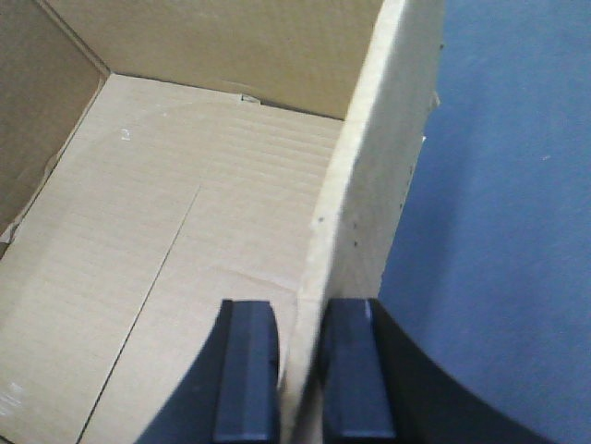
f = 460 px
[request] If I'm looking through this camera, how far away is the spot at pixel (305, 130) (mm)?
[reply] About 338 mm from the camera.
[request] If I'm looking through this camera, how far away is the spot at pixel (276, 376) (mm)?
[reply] About 82 mm from the camera.
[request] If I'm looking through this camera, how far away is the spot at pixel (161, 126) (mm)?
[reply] About 371 mm from the camera.
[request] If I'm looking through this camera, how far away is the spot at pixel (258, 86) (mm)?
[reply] About 337 mm from the camera.
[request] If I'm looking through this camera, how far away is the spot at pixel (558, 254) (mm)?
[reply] About 446 mm from the camera.
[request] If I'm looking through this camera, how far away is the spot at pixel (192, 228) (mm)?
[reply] About 323 mm from the camera.
